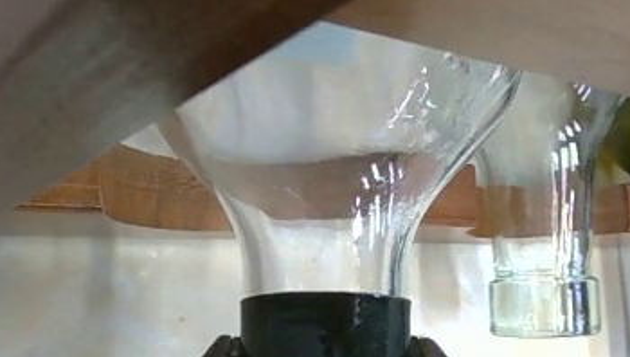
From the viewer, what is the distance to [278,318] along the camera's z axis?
0.120 metres

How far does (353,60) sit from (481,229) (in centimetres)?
11.8

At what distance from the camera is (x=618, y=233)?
0.233m

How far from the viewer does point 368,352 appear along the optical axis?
118 mm

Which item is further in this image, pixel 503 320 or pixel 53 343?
pixel 503 320

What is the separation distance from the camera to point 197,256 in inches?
7.29

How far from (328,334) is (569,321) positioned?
11.4cm

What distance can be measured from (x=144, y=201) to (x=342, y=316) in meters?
0.053

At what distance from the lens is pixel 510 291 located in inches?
8.29

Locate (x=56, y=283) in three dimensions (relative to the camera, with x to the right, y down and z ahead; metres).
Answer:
(-0.055, 0.022, 0.164)

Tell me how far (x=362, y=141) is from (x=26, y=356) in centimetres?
8.8

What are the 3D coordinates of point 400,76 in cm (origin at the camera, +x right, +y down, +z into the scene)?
(1.2, -1.4, 11.3)

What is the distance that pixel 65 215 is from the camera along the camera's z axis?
168 millimetres

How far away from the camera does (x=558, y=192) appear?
0.685ft

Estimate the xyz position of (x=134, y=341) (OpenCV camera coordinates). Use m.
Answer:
(-0.040, 0.036, 0.172)

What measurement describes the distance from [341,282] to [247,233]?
0.056 feet

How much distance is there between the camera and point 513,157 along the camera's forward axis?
0.208 meters

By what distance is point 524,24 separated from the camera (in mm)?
71

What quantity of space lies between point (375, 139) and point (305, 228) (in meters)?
0.017
